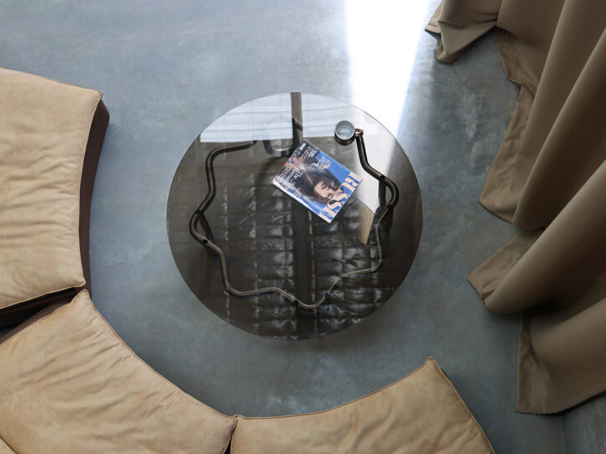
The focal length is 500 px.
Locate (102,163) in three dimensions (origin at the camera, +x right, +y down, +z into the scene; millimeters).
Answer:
(-1001, -317, 2494)

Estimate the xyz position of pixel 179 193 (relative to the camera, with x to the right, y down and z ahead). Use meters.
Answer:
(-0.52, -0.14, 2.12)

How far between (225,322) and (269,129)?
0.89m

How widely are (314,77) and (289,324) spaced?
1315mm

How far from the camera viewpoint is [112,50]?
2654 millimetres

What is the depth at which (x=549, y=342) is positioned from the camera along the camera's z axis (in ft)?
6.03

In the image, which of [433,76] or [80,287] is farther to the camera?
[433,76]

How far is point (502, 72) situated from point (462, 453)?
6.09ft

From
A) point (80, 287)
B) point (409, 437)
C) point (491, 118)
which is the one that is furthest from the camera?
point (491, 118)

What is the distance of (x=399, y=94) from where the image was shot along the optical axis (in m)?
2.55

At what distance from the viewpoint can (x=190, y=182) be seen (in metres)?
2.12

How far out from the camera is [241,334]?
2.23m

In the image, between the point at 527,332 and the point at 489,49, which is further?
the point at 489,49

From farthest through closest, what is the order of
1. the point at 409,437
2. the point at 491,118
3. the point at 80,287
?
the point at 491,118
the point at 80,287
the point at 409,437

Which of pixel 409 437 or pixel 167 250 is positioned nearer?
pixel 409 437

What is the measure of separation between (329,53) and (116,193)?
131 centimetres

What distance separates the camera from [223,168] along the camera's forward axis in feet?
6.99

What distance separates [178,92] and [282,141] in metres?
0.78

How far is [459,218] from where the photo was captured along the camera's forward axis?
234 centimetres

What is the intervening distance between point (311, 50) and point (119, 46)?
1.02 meters

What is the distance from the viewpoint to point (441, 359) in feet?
7.06

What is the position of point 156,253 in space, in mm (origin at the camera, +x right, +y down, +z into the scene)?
(-690, 125, 2359)

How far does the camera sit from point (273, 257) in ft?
6.68
